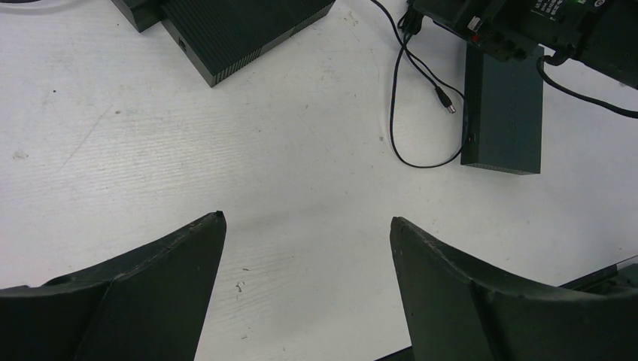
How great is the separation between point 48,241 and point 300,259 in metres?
0.197

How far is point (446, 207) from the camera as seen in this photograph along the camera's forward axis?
366 mm

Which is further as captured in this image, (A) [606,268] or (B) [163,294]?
(A) [606,268]

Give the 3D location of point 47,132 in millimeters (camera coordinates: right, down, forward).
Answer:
(-202, -39, 241)

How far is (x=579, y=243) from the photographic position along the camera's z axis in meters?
0.443

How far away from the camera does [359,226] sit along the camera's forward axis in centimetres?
32.7

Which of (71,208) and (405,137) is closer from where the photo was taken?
(71,208)

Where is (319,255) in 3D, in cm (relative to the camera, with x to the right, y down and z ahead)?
(0.2, 6.8, 31.1)

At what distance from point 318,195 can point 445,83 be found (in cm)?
20.2

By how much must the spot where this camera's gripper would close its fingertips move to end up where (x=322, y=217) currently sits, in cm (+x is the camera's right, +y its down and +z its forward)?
(1.0, 1.5, 16.5)

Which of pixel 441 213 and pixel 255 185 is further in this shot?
pixel 441 213

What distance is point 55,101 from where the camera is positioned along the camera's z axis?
24.3cm

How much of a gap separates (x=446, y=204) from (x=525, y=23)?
193mm

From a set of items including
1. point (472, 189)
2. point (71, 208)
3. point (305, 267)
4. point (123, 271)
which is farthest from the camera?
point (472, 189)

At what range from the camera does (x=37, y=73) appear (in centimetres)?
24.0

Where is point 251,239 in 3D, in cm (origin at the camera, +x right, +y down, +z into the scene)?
(-5.8, 4.9, 29.0)

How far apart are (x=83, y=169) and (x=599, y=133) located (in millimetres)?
631

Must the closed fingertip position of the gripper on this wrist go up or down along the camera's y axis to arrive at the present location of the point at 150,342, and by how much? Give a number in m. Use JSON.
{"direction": "down", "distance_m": 0.026}

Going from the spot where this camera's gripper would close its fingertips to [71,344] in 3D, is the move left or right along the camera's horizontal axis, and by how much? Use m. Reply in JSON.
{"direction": "left", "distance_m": 0.041}

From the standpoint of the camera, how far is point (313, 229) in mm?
310

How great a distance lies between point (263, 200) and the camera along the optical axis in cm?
29.5

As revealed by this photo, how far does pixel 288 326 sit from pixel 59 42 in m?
0.298

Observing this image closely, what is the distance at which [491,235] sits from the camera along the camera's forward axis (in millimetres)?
388

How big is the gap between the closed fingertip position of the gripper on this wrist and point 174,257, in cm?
6.3

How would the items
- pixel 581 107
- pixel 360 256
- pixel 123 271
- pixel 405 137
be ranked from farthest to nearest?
pixel 581 107 → pixel 405 137 → pixel 360 256 → pixel 123 271

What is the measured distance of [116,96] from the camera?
25.8 centimetres

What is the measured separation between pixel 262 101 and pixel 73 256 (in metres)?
0.196
